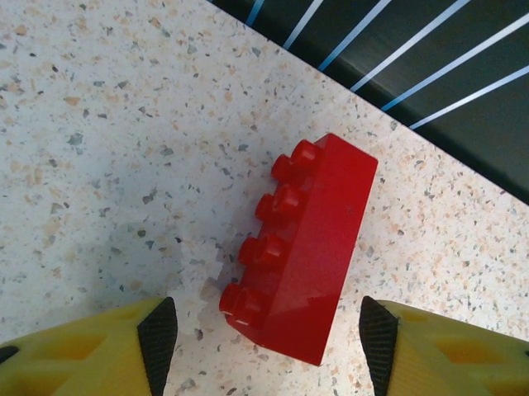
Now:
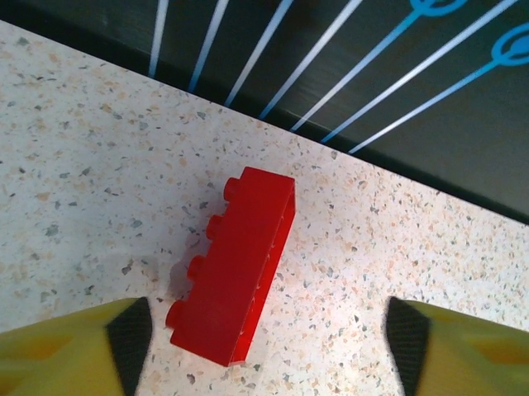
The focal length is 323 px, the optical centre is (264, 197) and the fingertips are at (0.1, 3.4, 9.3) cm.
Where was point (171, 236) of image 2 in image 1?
[202, 173]
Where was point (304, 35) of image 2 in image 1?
out of view
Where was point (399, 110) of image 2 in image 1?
[475, 82]
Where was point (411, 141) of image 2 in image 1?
[481, 125]
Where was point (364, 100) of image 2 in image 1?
[439, 62]
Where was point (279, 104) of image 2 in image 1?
[343, 55]
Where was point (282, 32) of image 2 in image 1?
out of view
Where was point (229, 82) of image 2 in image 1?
[290, 23]
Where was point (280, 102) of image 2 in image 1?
[345, 53]
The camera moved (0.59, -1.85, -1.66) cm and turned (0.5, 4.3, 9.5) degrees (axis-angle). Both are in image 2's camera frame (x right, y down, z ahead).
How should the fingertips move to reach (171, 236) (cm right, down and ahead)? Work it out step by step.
In image 1: (202, 173)
Lens distortion: small
With the camera's turn undone = (202, 173) rotated by (-0.5, -4.3, -9.5) degrees = (174, 188)
Disparity in y = 188 − 236 = -48 px
Pixels from centre = 188 − 197 = -9 px
Depth = (focal length × move down − pixels from centre × move ahead) ÷ disparity = (323 × (-1.85) − (-9) × (-1.66)) ÷ (-48) = (-597.55 − 14.94) ÷ (-48) = -612.49 ÷ (-48) = 12.8 cm
Right of the camera = (x − centre x) × depth ÷ focal length = (171 − 264) × 12.8 ÷ 323 = -3.7 cm
Down from the camera = (y − centre y) × depth ÷ focal length = (236 − 197) × 12.8 ÷ 323 = 1.5 cm
From the fingertips = (right, down, depth) − fingertips = (-3.7, 1.5, 12.8) − (0.1, 3.4, 9.3) = (-3.8, -1.9, 3.5) cm
Between the fingers? no
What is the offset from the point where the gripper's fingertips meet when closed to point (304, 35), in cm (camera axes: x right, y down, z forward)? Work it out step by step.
In image 1: out of view, so can't triangulate
Depth ≈ 11.4 cm
Right of the camera = (x − centre x) × depth ÷ focal length = (304 − 264) × 11.4 ÷ 323 = 1.4 cm
Down from the camera = (y − centre y) × depth ÷ focal length = (35 − 197) × 11.4 ÷ 323 = -5.7 cm
From the fingertips = (right, down, depth) − fingertips = (1.4, -5.7, 11.4) − (0.1, 3.4, 9.3) = (1.3, -9.1, 2.1) cm
Between the fingers? no
